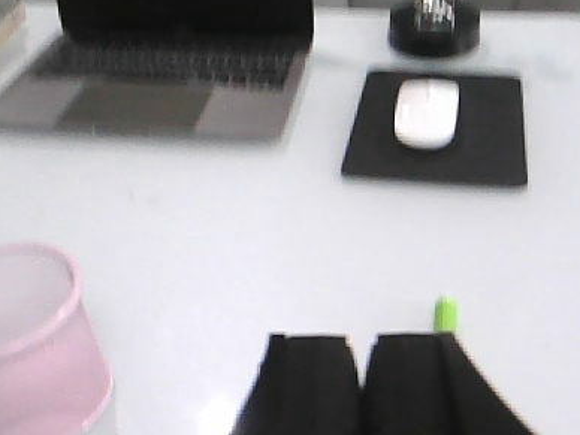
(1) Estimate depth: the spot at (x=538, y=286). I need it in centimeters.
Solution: 52.9
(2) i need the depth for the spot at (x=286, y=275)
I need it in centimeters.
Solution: 55.7
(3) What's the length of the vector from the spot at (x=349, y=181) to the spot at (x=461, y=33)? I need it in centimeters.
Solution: 25.4
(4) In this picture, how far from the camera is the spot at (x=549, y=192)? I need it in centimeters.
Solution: 60.5
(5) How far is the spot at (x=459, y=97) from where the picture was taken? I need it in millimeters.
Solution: 720
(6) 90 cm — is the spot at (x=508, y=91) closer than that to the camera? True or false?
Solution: true
